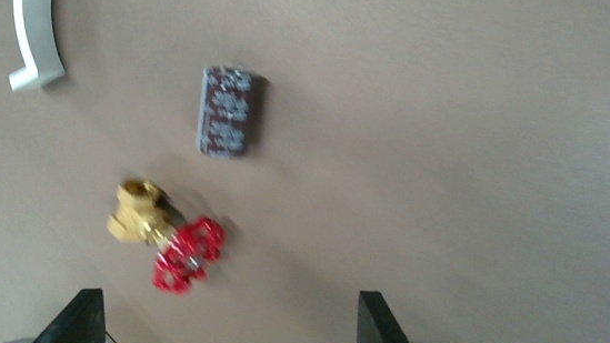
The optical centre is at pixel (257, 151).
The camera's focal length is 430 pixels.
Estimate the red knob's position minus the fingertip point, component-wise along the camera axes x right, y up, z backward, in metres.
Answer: (-0.028, 0.004, -0.079)
